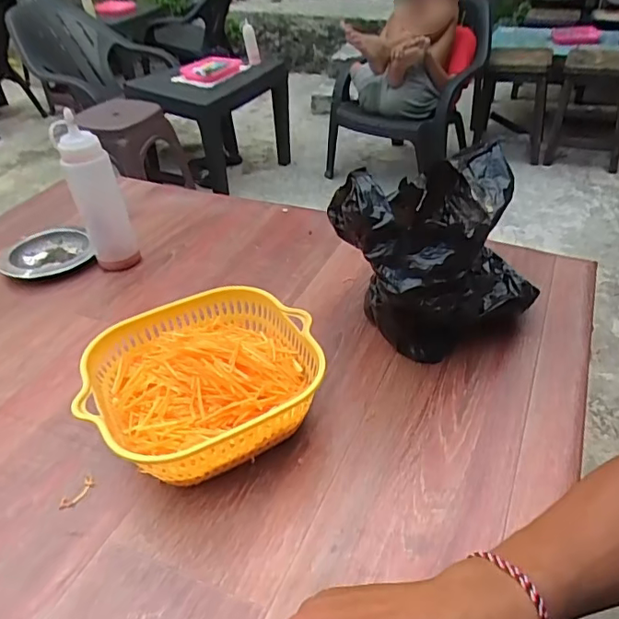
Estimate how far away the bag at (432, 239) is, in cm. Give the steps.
Endpoints: (401, 178), (441, 360)
Real size ~ 17.5 cm
Apparent size = sqrt((441 - 401)**2 + (360 - 178)**2) = 186 px
Focal length ~ 540 px
Depth = focal length * real size / apparent size = 540 * 17.5 / 186 = 50.8 cm
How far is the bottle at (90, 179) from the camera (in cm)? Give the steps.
Endpoints: (65, 107), (127, 269)
Real size ~ 20.0 cm
Apparent size = sqrt((127 - 65)**2 + (269 - 107)**2) = 173 px
Depth = focal length * real size / apparent size = 540 * 20.0 / 173 = 62.4 cm
